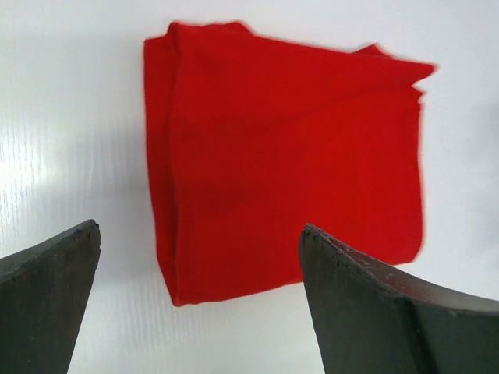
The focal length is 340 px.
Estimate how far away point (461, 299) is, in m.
0.070
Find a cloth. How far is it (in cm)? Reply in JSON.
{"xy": [283, 120], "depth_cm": 29.0}
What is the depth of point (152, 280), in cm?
25.9
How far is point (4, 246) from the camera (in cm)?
22.1
